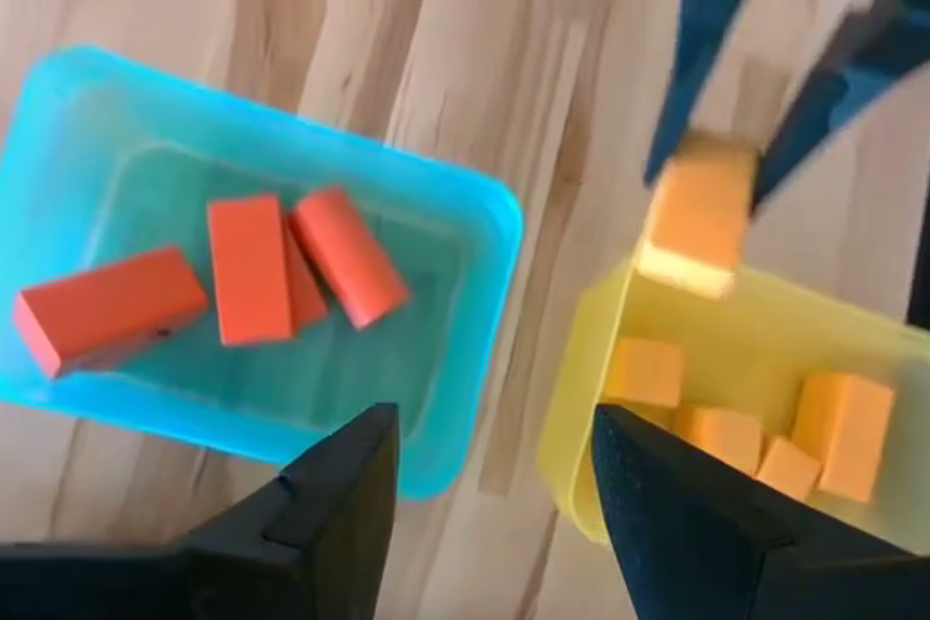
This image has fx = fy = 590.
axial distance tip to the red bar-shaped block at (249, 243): 6 inches
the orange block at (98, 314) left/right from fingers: 6 inches left
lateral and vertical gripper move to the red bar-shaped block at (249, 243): 4 inches left, 0 inches up
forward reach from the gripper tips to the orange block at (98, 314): 4 inches
